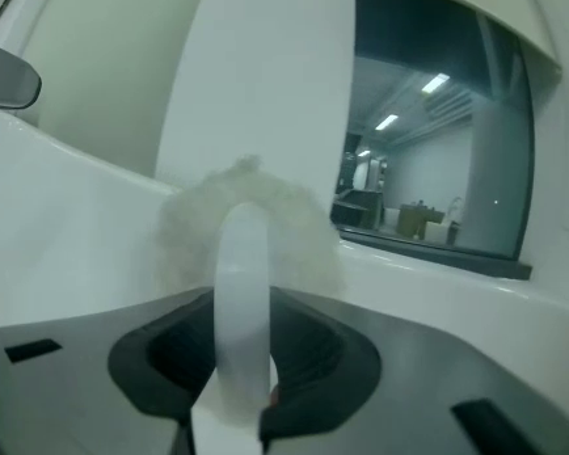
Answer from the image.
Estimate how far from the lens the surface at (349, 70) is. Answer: about 17.4 centimetres
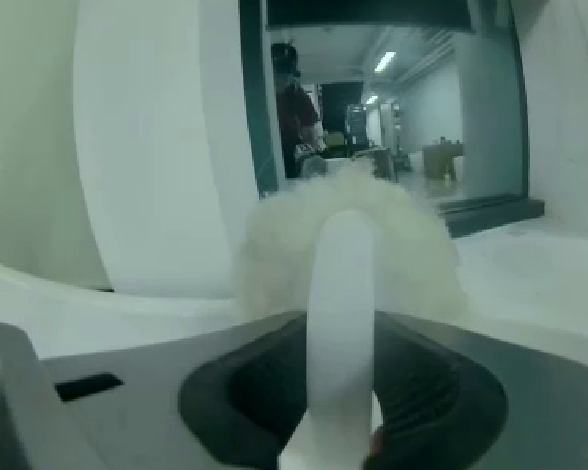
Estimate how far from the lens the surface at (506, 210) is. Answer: about 53.4 centimetres
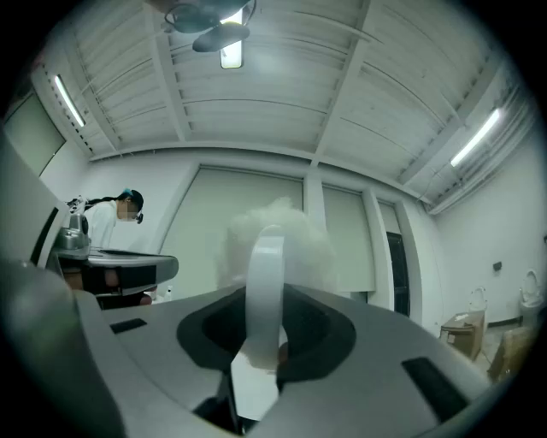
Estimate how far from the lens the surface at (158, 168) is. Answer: about 140.8 centimetres
